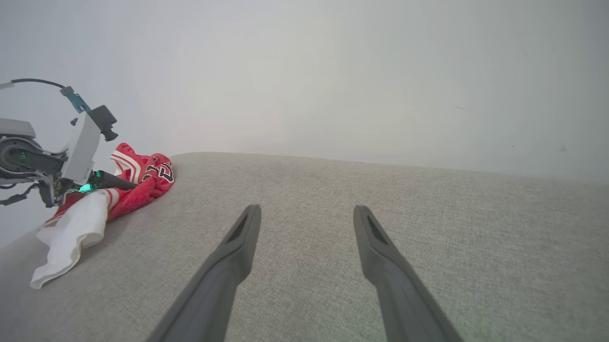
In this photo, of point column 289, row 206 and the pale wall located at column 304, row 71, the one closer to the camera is point column 289, row 206.
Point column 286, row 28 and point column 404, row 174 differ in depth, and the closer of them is point column 404, row 174.
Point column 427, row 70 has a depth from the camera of 35 cm.
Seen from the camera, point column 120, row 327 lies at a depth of 17 cm.
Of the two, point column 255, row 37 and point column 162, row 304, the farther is point column 255, row 37.
